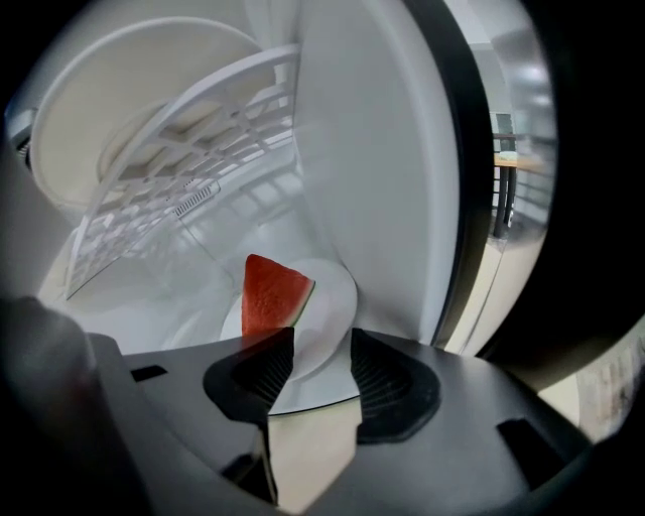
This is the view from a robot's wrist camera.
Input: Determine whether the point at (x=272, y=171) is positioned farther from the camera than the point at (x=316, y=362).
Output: yes
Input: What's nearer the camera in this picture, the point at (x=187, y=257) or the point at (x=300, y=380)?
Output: the point at (x=300, y=380)
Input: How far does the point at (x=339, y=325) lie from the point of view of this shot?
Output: 4.6 inches
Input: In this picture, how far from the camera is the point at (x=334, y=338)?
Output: 4.4 inches
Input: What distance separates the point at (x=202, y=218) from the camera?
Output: 7.9 inches
